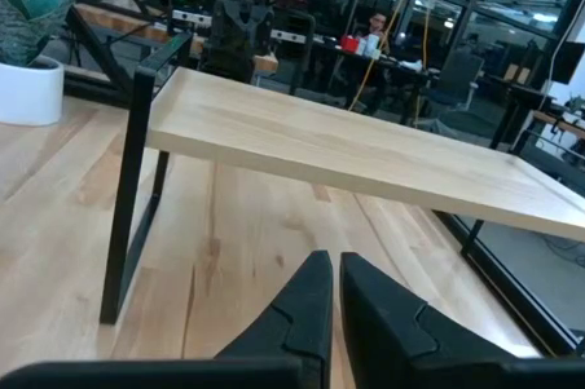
### How much approach distance remains between the fingertips and the plank at column 227, row 122 (centimetres)?
20.0

### Does the hand's line of travel pass the plank at column 227, row 122 at a distance of 4cm or less?
no

